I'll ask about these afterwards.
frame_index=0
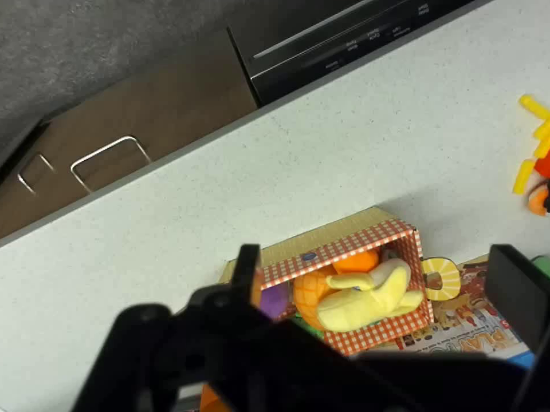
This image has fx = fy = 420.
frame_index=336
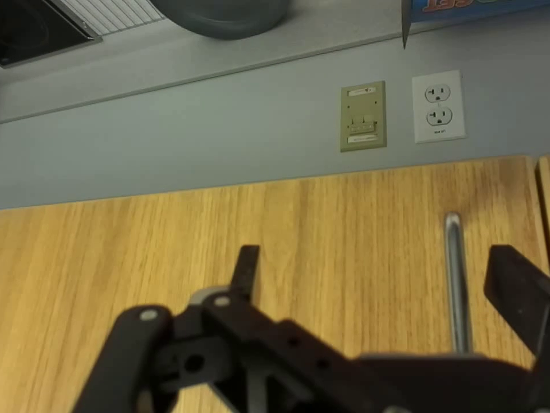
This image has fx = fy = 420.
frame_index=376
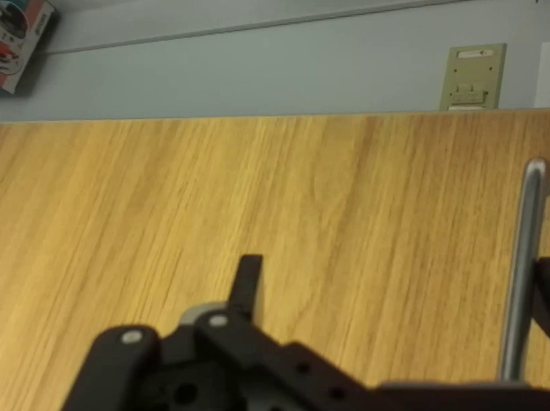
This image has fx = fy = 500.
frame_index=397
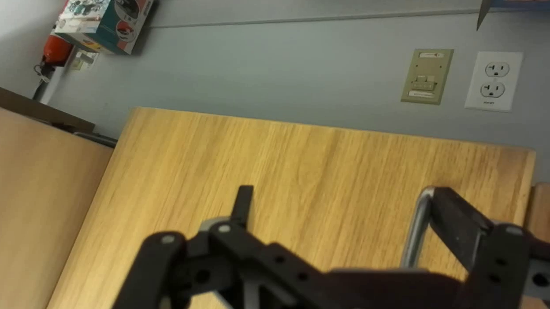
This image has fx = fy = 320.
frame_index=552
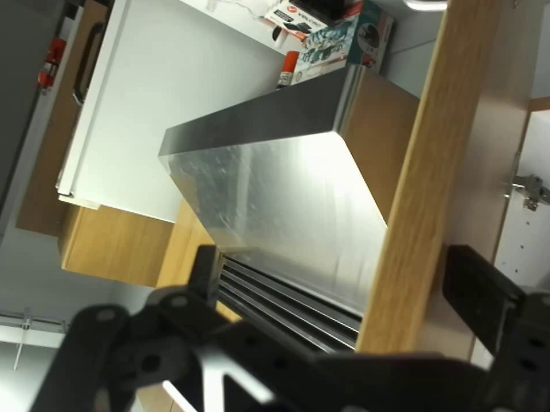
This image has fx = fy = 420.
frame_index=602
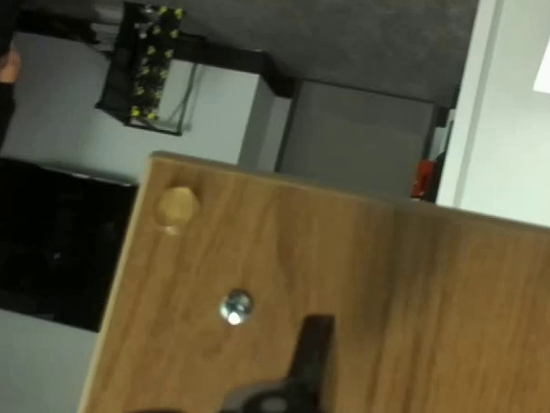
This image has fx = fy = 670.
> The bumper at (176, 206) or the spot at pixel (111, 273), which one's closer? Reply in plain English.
The bumper at (176, 206) is closer.
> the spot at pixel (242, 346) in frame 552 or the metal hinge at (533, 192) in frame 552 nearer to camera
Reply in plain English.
the spot at pixel (242, 346) in frame 552
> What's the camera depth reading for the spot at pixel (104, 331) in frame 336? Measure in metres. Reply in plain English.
It's about 0.249 metres away.
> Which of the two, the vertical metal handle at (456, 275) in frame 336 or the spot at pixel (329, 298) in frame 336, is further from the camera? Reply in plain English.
I think the spot at pixel (329, 298) in frame 336.
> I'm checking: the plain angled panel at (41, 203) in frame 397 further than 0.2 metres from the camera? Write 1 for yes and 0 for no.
1
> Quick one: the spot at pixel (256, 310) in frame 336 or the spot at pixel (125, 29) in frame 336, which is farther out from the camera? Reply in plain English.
The spot at pixel (125, 29) in frame 336 is the farther one.
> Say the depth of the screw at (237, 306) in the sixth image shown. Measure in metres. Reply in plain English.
0.185 metres.
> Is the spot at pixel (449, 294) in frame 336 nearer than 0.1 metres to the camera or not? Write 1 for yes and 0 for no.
0
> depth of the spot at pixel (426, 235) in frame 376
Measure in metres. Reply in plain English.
Approximately 0.201 metres.
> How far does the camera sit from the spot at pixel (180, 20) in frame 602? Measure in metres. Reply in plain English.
Looks like 4.099 metres.
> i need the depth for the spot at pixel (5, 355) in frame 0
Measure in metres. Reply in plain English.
Somewhere near 0.621 metres.
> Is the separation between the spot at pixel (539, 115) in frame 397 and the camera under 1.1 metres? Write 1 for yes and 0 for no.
1
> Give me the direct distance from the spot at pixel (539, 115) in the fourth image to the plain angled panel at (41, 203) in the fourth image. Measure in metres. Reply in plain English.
Looks like 0.732 metres.
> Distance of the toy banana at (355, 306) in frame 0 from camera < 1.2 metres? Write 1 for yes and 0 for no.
1
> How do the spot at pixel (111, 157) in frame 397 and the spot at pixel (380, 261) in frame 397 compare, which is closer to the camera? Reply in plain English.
the spot at pixel (380, 261) in frame 397
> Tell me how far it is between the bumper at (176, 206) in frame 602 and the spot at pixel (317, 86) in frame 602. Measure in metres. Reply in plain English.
Best guess: 4.437 metres.
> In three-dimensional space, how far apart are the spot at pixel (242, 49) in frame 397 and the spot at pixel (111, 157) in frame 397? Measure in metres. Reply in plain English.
It's about 0.578 metres.
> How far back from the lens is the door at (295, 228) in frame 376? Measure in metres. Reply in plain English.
Somewhere near 0.228 metres.
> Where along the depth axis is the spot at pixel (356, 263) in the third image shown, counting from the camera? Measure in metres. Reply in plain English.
The camera is 0.210 metres from the spot at pixel (356, 263) in the third image shown.
